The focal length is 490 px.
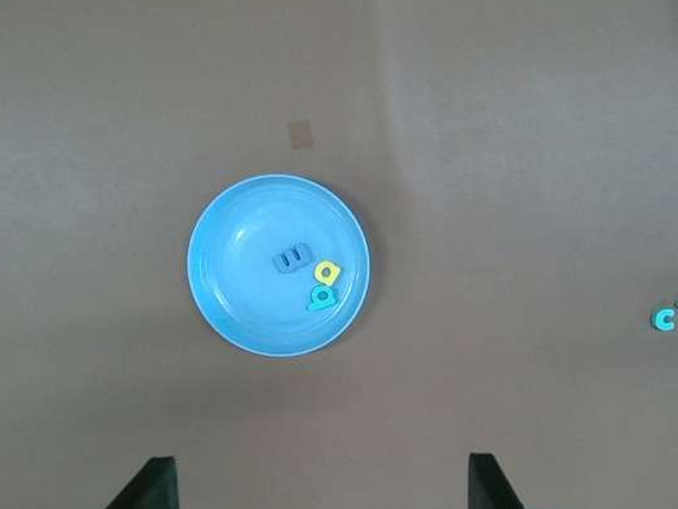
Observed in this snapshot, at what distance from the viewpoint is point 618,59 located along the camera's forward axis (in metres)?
0.525

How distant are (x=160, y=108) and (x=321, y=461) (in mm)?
443

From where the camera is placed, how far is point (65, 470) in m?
0.596

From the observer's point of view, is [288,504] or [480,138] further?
[288,504]

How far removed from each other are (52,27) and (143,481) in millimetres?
585

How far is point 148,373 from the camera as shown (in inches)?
22.87

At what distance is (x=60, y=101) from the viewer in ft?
1.844

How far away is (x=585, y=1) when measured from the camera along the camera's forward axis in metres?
0.522

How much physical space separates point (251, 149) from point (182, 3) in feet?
0.559

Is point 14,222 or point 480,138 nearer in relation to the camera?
point 480,138

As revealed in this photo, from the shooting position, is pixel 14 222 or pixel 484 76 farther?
pixel 14 222

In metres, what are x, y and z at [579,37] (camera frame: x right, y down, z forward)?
(0.257, -0.232, 0.525)

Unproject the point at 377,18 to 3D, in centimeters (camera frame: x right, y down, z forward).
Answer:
(4.1, -25.2, 53.6)

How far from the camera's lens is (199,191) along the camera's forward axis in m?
0.561

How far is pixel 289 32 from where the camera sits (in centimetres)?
54.2

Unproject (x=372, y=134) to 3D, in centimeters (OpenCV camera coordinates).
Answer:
(3.7, -13.1, 54.5)

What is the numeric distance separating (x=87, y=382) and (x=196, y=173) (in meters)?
0.281

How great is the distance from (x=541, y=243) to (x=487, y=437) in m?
0.234

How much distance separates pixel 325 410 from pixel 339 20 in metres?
0.435

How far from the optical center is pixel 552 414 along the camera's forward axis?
0.557 metres

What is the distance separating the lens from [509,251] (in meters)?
0.546
